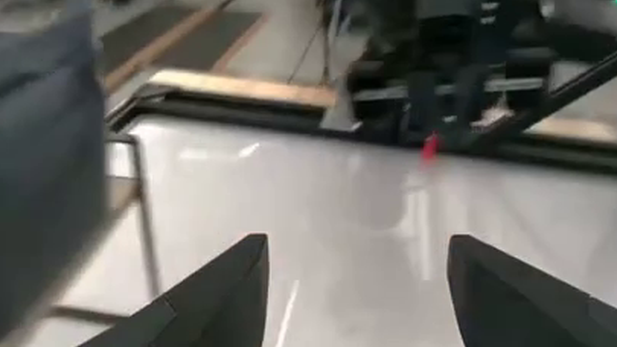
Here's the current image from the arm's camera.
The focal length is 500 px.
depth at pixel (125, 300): 45.6 centimeters
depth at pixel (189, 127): 72.9 centimeters
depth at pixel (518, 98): 45.3 centimeters
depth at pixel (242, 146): 68.9 centimeters
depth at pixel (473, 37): 43.6 centimeters
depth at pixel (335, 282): 48.5 centimeters
